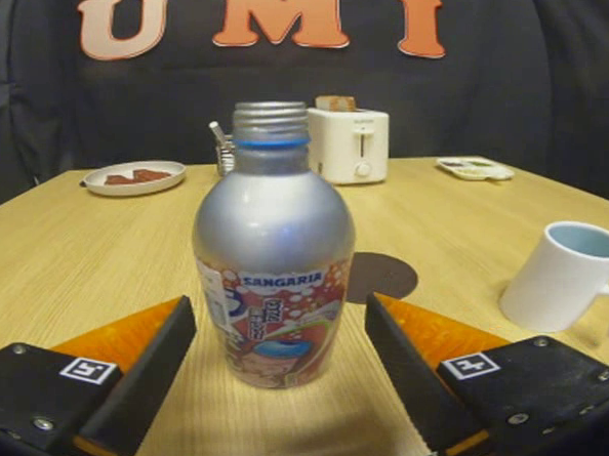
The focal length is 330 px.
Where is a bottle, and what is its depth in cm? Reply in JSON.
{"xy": [273, 256], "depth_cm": 11.3}
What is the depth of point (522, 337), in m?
0.152
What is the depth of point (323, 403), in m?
0.138
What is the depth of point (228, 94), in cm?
73.2
